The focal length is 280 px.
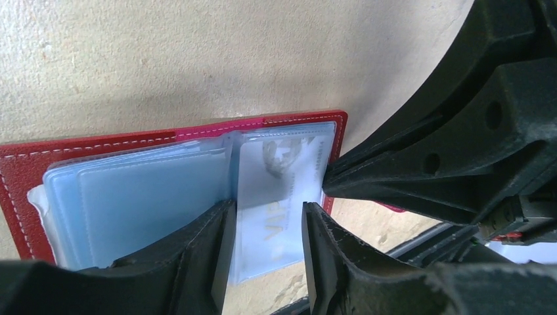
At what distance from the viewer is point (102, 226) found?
113 mm

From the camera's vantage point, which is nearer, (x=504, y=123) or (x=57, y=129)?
(x=504, y=123)

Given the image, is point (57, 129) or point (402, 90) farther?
point (402, 90)

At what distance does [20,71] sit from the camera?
3.44 inches

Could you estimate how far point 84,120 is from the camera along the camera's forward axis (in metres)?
0.102

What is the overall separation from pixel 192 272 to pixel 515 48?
0.356 feet

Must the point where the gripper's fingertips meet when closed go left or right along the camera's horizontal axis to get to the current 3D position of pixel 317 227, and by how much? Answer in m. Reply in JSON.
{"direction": "right", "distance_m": 0.020}

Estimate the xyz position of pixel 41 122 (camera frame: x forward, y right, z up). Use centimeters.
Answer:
(9.5, -8.2, 1.2)

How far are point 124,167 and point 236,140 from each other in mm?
49

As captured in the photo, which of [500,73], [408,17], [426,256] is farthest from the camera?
[426,256]

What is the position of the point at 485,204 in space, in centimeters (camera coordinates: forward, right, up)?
(11.7, 8.4, -1.9)

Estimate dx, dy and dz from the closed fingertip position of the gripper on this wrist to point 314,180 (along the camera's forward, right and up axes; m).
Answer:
(0.021, 0.026, 0.011)

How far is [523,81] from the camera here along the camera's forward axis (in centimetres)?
7.1

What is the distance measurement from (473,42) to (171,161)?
117 millimetres

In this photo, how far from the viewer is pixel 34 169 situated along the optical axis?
97mm

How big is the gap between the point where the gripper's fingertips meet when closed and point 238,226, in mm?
21

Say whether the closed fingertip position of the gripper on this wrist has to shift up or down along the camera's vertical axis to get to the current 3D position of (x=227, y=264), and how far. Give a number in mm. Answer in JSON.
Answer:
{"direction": "down", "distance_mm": 21}

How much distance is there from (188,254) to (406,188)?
104mm

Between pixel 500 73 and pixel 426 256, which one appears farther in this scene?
pixel 426 256

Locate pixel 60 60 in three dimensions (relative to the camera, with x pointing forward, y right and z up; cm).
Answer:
(9.1, -7.3, 3.2)

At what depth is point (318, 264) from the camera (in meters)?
0.079

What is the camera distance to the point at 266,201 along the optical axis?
0.157 meters

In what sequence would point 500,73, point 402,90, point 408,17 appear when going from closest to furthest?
point 500,73, point 408,17, point 402,90

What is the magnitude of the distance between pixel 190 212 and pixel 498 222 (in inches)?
5.28

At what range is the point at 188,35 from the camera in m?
0.109

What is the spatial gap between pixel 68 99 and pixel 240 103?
0.065 meters

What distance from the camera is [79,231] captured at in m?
0.109
